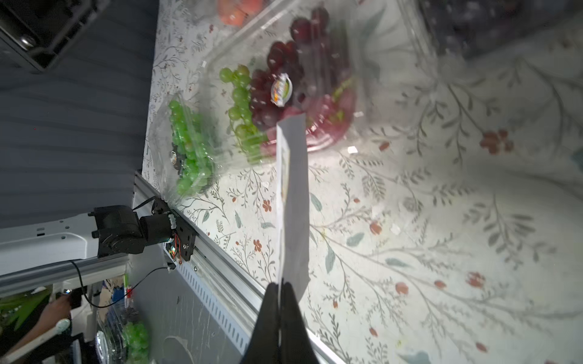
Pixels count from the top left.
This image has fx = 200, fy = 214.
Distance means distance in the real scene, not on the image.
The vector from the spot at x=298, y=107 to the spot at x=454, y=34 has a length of 12.2 cm.
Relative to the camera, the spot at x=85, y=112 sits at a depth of 54.8 cm.
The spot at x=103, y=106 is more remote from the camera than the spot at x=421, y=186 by 38.3 cm.
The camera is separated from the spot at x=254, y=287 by 32.5 cm.
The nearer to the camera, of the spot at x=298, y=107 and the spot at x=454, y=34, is the spot at x=454, y=34.
